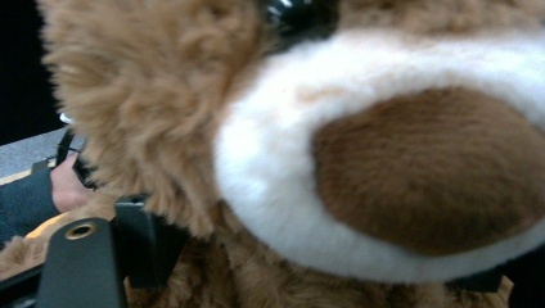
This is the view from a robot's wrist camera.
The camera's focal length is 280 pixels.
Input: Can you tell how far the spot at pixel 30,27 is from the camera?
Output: 909 millimetres
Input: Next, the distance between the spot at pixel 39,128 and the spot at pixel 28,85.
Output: 210 millimetres
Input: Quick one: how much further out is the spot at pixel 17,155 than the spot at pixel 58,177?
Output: 1009 millimetres
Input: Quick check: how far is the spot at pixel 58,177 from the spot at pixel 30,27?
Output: 902 millimetres
